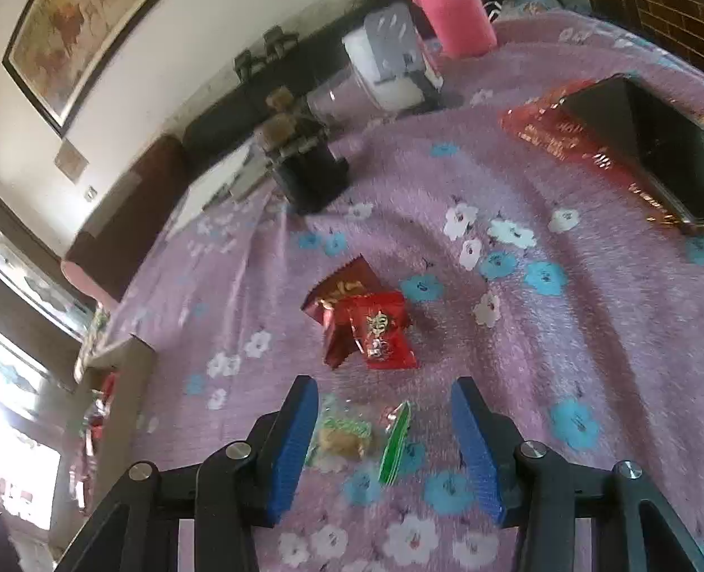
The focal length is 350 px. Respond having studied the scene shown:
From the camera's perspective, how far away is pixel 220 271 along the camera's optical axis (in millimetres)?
351

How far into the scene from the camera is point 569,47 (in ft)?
0.811

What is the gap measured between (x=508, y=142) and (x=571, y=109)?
5.8cm

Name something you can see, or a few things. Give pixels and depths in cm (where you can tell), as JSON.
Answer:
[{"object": "white cup", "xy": [362, 58], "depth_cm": 31.5}, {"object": "black phone", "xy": [668, 149]}, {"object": "red wrappers", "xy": [371, 324], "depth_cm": 16.7}, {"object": "clear-and-green snack", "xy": [353, 436]}, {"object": "pink-sleeved bottle", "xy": [449, 3], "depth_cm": 30.4}]

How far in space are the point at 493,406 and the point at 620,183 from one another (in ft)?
0.479

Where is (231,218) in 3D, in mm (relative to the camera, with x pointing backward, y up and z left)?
(-447, 92, 166)

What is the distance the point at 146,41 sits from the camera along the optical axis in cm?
123.0

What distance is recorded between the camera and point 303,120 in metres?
0.374

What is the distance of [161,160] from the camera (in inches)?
61.26

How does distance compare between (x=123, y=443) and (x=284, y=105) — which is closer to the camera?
(x=123, y=443)

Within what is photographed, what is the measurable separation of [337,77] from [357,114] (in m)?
0.055

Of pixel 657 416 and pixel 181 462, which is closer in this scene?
pixel 657 416

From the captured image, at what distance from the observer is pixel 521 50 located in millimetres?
293

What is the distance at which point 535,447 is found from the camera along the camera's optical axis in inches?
2.75

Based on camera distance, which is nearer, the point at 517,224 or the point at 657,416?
the point at 657,416

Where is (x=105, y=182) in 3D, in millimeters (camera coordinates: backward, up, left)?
(-1939, 745, 1781)

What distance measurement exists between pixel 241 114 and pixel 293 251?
1.406 m

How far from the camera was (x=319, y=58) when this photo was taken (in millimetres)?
1188
